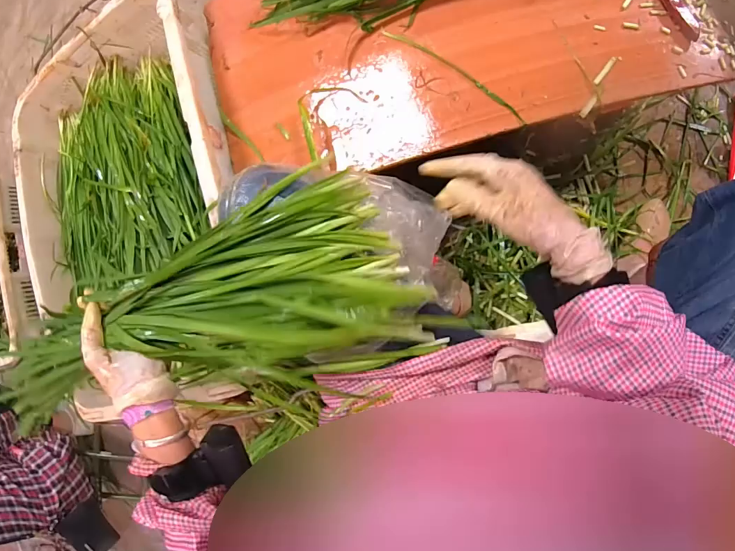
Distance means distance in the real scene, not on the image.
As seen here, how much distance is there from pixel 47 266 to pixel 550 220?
82.9cm

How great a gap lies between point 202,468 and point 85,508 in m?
0.769

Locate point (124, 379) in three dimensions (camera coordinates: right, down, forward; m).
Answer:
(-0.212, 0.093, 0.328)

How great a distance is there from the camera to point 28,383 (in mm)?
331

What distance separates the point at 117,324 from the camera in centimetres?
35.0

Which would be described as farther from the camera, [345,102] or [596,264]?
[345,102]

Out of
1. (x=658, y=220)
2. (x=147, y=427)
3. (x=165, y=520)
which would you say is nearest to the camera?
(x=165, y=520)

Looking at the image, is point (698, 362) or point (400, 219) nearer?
point (698, 362)

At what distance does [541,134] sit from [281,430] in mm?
687

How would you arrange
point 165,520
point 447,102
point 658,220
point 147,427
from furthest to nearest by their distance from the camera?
point 658,220
point 447,102
point 147,427
point 165,520

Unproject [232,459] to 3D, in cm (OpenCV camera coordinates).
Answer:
(-11.8, 16.5, 34.6)

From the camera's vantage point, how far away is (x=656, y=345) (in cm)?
28.8

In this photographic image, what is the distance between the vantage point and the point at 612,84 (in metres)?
0.436

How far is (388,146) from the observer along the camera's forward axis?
516 millimetres

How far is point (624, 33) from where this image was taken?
426 millimetres

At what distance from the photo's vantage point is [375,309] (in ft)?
1.306

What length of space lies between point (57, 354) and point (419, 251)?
404 millimetres

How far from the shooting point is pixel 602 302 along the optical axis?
0.315 metres

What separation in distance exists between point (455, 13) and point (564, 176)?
1.149 feet

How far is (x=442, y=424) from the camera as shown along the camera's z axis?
0.338 m

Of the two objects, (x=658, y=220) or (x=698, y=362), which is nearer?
(x=698, y=362)

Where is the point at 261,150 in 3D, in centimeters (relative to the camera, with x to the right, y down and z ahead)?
(-14.7, -17.4, 57.3)

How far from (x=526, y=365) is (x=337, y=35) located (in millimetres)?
482
